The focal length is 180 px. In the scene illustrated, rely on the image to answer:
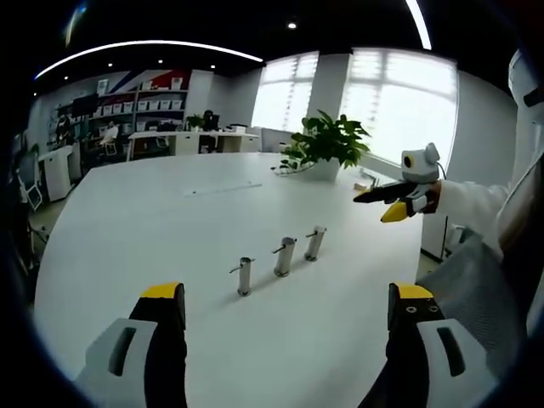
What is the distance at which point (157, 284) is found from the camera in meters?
0.197

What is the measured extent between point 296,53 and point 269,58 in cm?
96.5

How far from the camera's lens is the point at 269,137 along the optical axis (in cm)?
170.8

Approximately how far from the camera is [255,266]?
0.286 metres

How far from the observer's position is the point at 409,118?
1.734 metres

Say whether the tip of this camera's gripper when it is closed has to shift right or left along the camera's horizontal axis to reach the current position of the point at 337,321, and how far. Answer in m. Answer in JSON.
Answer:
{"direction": "right", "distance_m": 0.071}

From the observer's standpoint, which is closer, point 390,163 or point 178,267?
point 178,267

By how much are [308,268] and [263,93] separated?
14.569ft

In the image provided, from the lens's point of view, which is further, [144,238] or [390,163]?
[390,163]

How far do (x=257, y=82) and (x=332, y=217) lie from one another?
461.6 centimetres

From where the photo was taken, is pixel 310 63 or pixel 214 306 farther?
pixel 310 63

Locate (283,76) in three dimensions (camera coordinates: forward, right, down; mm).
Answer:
(3164, 1, -2861)

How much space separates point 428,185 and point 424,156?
5.4cm

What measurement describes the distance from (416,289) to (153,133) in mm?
3551

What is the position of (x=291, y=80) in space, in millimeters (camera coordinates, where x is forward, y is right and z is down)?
(3037, 176, -2617)

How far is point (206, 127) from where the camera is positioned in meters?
3.179

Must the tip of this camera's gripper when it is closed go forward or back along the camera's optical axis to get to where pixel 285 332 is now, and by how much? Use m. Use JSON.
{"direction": "forward", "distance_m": 0.068}

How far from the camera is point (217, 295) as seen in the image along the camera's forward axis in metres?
0.216

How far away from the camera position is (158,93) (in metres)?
3.262

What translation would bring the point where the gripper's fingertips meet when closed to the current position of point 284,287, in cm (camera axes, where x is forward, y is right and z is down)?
(13.9, -0.2, 6.4)

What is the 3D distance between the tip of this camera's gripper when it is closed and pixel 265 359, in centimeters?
11.6

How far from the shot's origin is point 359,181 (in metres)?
1.111

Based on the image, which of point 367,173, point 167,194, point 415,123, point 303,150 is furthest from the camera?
point 415,123

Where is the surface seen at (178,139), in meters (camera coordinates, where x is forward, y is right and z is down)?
(2.350, -1.667, -1.068)

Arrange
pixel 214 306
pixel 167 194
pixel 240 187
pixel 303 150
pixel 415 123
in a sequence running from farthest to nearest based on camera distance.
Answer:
pixel 415 123 > pixel 303 150 > pixel 240 187 > pixel 167 194 > pixel 214 306

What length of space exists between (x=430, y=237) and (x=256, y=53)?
5.189m

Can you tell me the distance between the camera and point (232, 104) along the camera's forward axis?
4.584 m
